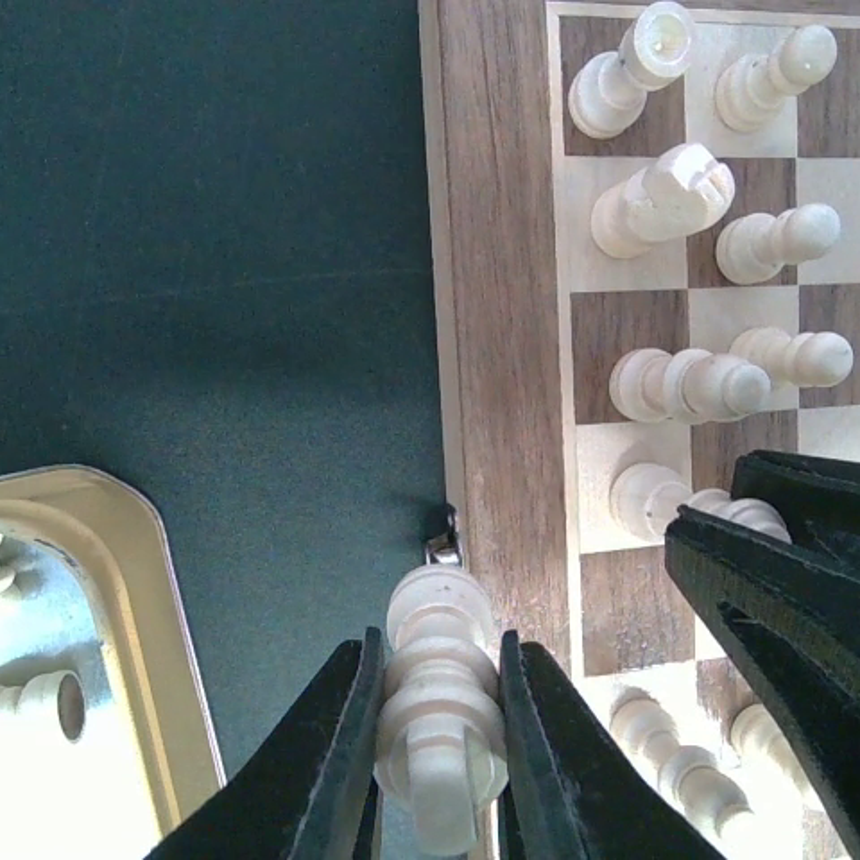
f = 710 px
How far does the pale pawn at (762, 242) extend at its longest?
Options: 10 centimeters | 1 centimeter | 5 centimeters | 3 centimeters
3 centimeters

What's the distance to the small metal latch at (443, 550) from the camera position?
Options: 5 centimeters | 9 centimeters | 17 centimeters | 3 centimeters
17 centimeters

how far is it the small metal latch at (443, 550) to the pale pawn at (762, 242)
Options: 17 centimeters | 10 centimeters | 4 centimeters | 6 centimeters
10 centimeters

